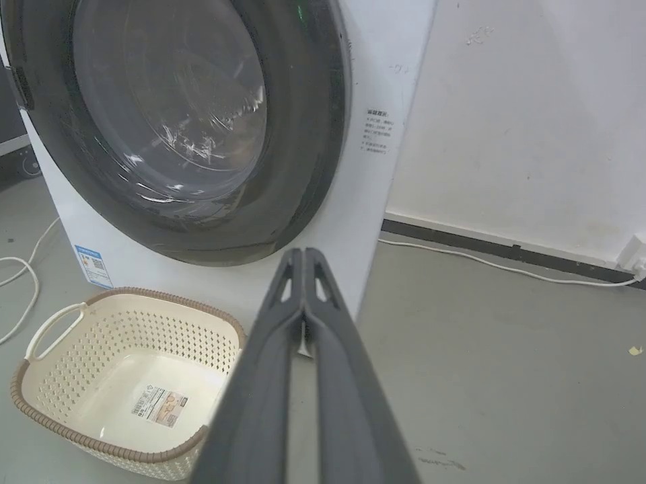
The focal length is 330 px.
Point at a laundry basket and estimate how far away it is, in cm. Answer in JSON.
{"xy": [122, 387], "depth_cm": 58.8}
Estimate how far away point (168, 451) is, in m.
0.381
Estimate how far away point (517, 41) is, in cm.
68.5
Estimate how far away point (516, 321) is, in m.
0.773
